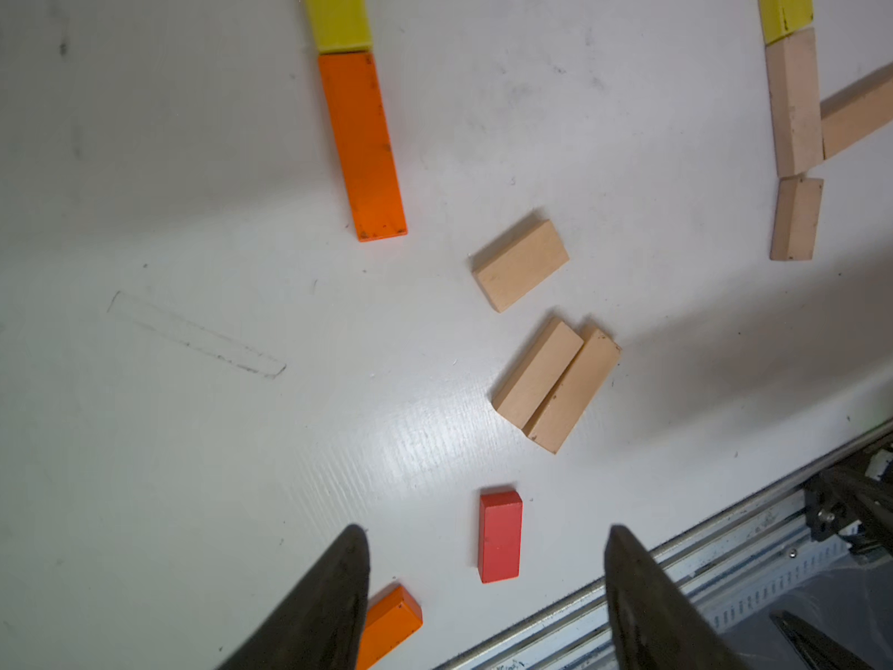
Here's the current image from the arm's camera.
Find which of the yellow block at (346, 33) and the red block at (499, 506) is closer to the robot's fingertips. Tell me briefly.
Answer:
The red block, it's closer.
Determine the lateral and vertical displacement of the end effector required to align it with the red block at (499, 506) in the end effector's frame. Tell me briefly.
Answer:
You'd move 0.4 inches to the right and 5.4 inches down.
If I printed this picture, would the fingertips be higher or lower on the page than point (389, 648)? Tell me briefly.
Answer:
The fingertips are higher in the picture.
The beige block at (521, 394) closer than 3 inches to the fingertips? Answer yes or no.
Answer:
no
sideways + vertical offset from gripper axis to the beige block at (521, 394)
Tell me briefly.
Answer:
You'd move 0.9 inches to the right and 2.5 inches down.
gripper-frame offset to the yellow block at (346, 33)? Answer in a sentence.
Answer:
Shift 2.8 inches to the left, 5.1 inches up and 6.9 inches forward.
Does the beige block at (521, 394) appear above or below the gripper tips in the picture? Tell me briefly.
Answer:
The beige block at (521, 394) appears above the gripper tips in the picture.
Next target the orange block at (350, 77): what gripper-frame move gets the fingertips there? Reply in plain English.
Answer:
2.8 inches to the left, 4.4 inches up and 6.7 inches forward to reach the orange block at (350, 77).
